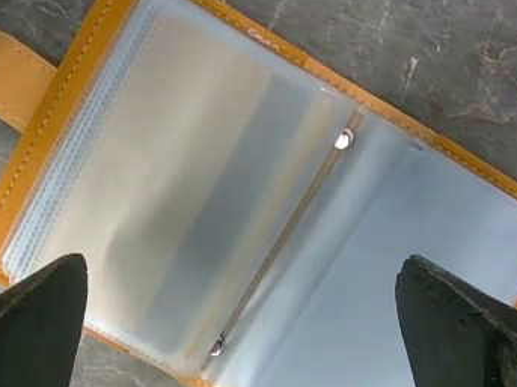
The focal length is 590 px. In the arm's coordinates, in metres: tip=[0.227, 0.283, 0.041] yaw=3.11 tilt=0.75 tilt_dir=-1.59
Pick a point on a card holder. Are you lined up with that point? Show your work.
Card holder: at (244, 199)
Going straight down, the gripper lands at: (239, 252)
Gap right in the picture ≈ 0.002 m
Gap up in the picture ≈ 0.015 m
Picture right, in the arm's axes = (cos(yaw), sin(yaw)) = (cos(3.11), sin(3.11)) = (-1.000, 0.032)
Picture up, in the arm's axes = (-sin(yaw), cos(yaw)) = (-0.032, -1.000)
Move = gap right × picture right + gap up × picture up = 0.002 × (-1.000, 0.032) + 0.015 × (-0.032, -1.000) = (-0.002, -0.015) m
Target = tip + move = (0.227, 0.283) + (-0.002, -0.015) = (0.225, 0.268) m
Distance to move = √((-0.002)² + (-0.015)²) = 0.015 m
Lined up (within 0.02 m)? 0.015 < 0.02, so yes
